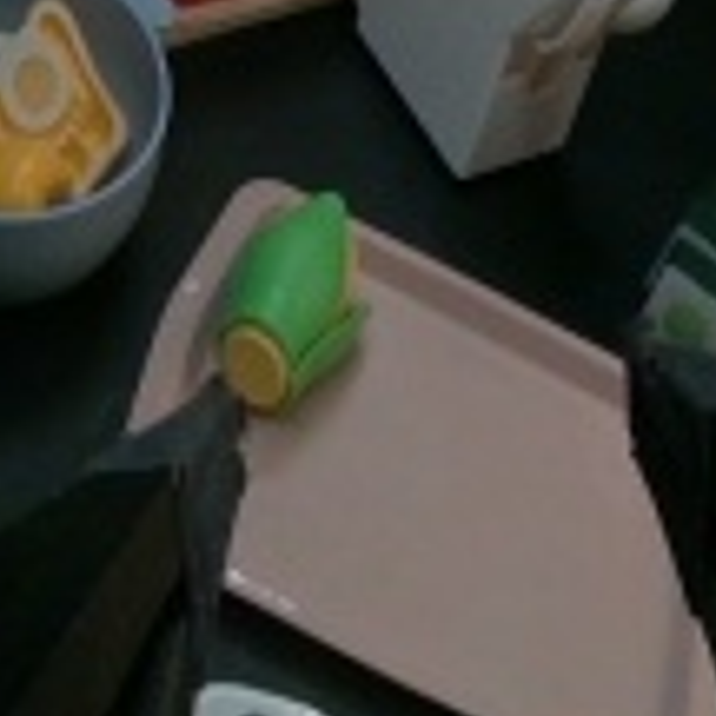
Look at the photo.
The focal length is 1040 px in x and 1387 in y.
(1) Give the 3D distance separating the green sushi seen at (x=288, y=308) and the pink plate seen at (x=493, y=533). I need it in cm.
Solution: Roughly 10.6 centimetres
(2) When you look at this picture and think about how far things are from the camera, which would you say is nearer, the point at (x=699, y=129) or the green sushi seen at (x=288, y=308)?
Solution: The green sushi seen at (x=288, y=308)
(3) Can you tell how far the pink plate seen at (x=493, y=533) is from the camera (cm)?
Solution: Roughly 41.8 centimetres
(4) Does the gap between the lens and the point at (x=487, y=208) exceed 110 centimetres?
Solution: No
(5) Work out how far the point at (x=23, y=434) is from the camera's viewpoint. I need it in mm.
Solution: Roughly 389 millimetres
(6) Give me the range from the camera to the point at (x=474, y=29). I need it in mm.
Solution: Roughly 490 millimetres
